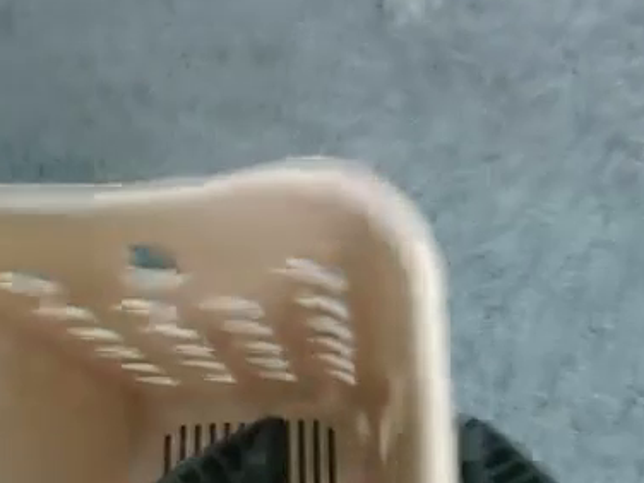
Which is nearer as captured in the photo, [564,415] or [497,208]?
[564,415]

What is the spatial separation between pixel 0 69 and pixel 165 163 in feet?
0.272

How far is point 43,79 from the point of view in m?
0.312

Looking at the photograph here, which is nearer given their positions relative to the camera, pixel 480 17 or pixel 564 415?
pixel 564 415

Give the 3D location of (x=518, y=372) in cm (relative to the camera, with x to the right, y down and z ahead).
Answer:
(6.4, 4.3, 24.8)

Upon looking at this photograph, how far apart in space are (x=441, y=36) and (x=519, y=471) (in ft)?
0.745

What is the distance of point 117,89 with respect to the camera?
308 mm

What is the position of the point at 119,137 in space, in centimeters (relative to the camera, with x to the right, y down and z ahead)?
(-7.7, -3.9, 29.8)

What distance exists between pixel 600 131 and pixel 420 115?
65mm

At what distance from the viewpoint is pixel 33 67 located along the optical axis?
315 millimetres

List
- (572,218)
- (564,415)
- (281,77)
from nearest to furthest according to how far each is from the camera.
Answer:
(564,415)
(572,218)
(281,77)

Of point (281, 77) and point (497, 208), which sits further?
point (281, 77)

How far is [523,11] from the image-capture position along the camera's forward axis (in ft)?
1.016

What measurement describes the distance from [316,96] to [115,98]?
7.8 cm

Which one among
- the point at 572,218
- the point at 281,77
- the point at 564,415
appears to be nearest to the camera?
the point at 564,415

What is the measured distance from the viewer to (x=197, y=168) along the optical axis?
11.41 inches

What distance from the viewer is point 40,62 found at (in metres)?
0.316

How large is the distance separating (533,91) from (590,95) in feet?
0.068

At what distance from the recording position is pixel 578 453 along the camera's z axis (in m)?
0.236

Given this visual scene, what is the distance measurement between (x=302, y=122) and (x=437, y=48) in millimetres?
61

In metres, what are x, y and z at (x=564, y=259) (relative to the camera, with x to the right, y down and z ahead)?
(0.083, 0.006, 0.264)

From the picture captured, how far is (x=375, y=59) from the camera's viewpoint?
1.000 feet

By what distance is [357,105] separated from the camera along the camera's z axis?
0.973 feet
